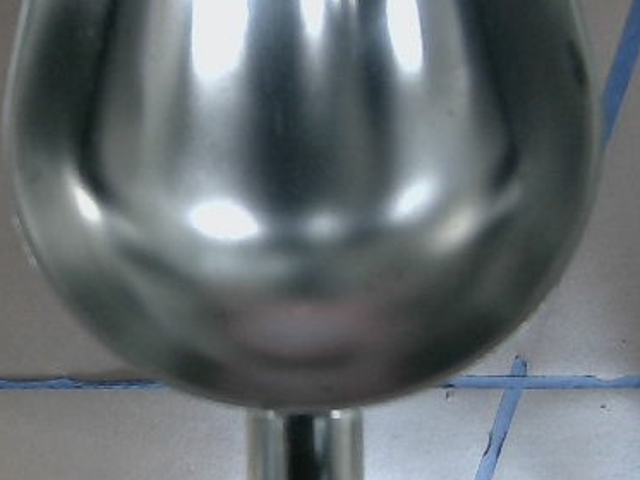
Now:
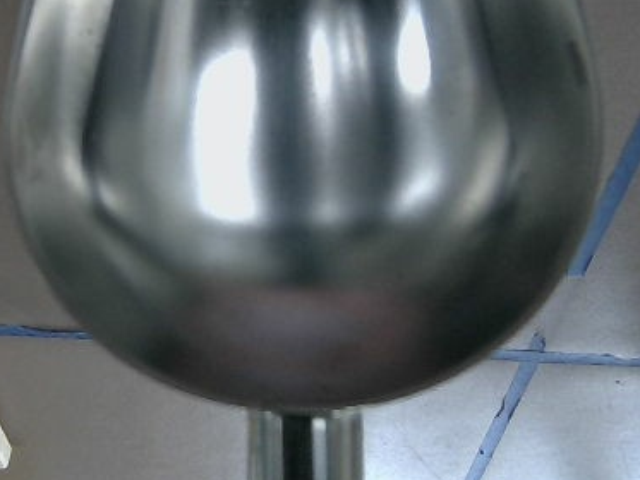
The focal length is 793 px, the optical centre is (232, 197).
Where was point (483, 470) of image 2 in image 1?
out of view
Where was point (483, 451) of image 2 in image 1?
out of view
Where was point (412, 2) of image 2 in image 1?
moved
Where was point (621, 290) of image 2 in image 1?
[597, 302]
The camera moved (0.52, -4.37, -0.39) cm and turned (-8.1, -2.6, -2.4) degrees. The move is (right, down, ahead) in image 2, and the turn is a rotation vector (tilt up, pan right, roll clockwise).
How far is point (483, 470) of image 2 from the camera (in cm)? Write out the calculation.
Same point in image 1: out of view, so can't triangulate
Estimated depth ≈ 55.4 cm
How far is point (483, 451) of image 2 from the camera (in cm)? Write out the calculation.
Same point in image 1: out of view, so can't triangulate
Estimated depth ≈ 53.5 cm
